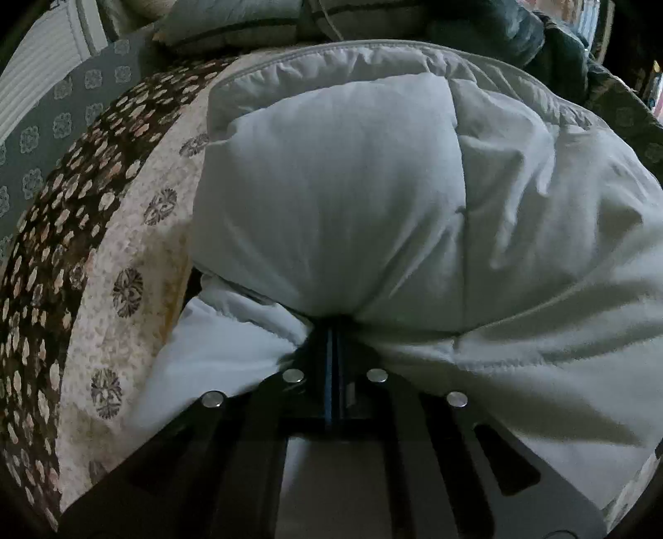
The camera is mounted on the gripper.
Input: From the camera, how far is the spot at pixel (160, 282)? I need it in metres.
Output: Roughly 0.204 m from the viewpoint.
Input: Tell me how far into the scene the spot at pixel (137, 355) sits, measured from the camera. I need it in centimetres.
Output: That's 17.0 cm.
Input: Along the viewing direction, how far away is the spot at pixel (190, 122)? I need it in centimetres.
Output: About 32.0 cm.
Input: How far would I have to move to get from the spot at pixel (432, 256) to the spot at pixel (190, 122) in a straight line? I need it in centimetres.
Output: Close to 41.6 cm.
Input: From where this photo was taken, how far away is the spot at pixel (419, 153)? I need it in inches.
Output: The depth is 3.3 in.
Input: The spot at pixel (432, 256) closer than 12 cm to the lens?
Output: yes
